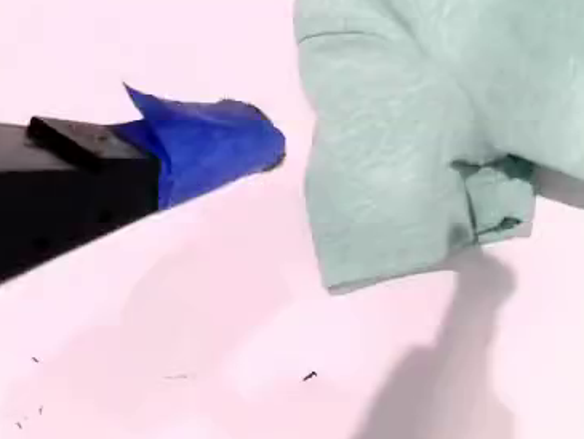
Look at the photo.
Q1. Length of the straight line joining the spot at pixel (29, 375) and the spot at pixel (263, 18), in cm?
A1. 18.6 centimeters

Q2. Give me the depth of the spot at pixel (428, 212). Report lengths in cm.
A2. 18.3 centimeters

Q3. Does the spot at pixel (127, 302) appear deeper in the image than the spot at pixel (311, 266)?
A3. yes

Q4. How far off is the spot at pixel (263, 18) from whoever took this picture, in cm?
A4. 23.8 centimeters

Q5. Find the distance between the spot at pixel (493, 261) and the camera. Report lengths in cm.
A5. 17.4 centimeters

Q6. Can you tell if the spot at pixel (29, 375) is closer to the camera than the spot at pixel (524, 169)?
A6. no

